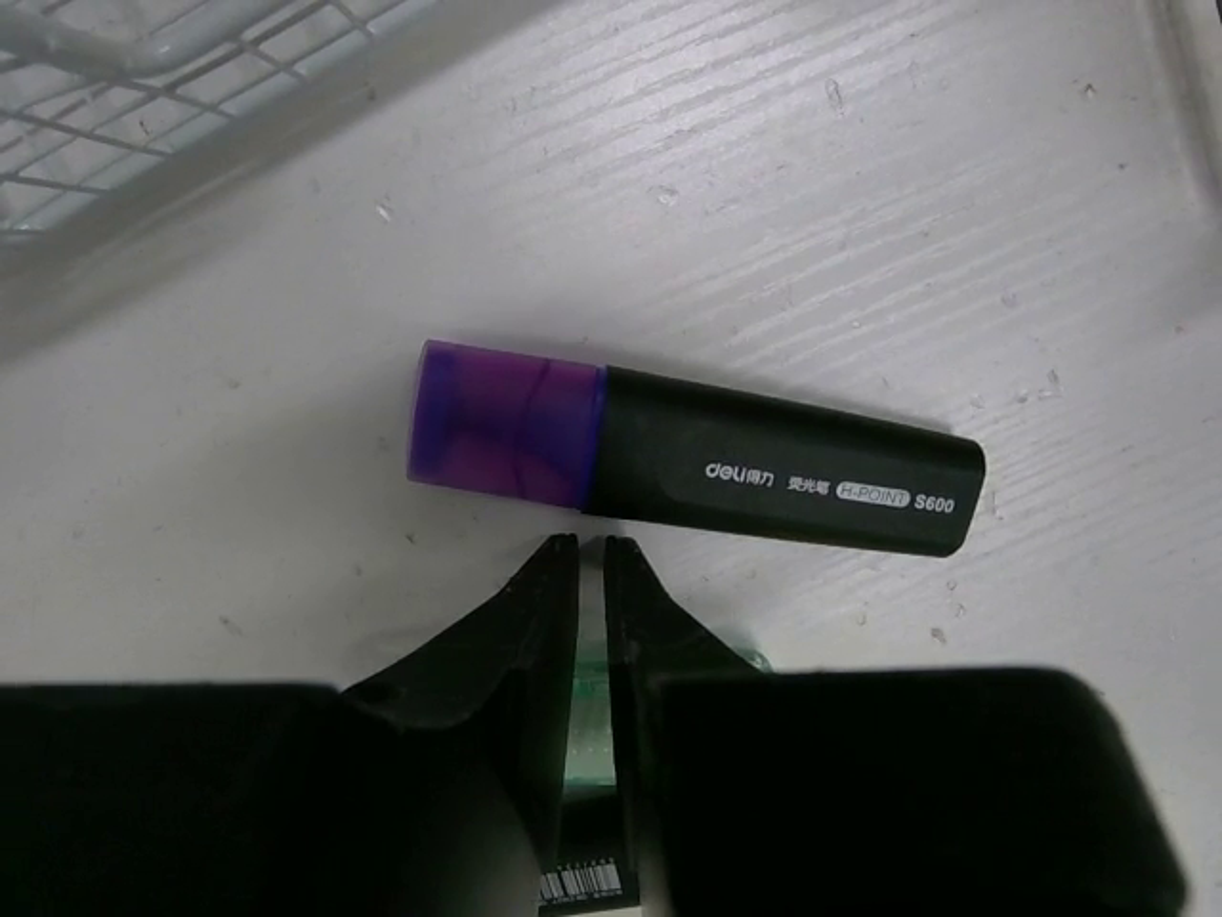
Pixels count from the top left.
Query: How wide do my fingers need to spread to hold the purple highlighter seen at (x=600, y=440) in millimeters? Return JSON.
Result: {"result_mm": 25}
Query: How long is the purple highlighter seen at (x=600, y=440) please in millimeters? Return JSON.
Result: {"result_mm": 104}
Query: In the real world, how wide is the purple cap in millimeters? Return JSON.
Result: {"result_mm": 32}
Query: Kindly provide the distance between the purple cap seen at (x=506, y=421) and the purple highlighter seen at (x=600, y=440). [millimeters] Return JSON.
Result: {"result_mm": 16}
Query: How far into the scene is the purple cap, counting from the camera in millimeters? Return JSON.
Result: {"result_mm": 128}
